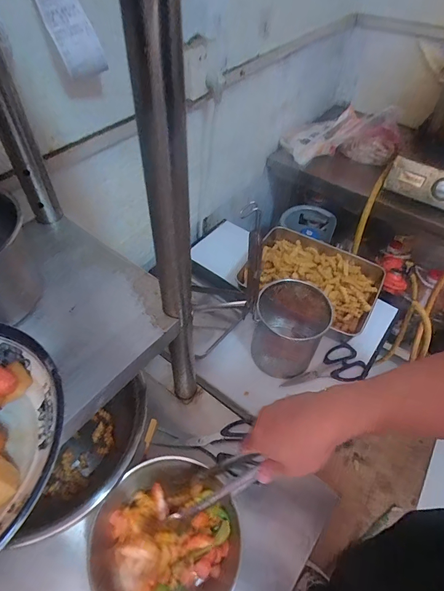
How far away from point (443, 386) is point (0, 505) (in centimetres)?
38.8

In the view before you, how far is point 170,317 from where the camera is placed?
16.61 inches

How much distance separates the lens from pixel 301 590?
1015 millimetres

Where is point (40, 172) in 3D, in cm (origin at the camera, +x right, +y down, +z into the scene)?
(-23.6, -15.9, 46.3)

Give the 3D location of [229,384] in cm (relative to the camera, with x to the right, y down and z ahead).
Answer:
(1.4, 17.8, 71.6)

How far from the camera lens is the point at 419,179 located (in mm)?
944

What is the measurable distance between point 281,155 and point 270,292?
20.85 inches

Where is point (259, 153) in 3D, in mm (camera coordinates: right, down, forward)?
(116, -441, 1109)

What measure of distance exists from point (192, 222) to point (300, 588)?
1.081m

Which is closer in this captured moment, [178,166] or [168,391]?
[178,166]

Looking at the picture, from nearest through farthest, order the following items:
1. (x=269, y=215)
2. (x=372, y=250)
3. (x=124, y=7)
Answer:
(x=124, y=7)
(x=269, y=215)
(x=372, y=250)

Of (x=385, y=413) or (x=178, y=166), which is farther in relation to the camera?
(x=385, y=413)

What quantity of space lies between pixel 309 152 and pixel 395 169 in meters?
0.242

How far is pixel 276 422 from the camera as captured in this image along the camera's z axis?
37.5cm

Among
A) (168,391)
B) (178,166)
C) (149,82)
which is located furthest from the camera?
(168,391)

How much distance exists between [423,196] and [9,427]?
40.63 inches

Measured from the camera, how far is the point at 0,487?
0.877ft

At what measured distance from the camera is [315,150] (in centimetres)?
104.1

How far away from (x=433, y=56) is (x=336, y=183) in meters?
0.478

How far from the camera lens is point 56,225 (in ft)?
1.700

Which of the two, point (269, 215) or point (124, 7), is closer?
point (124, 7)

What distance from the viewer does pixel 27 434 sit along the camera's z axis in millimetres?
309

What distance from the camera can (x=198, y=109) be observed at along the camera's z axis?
771 mm
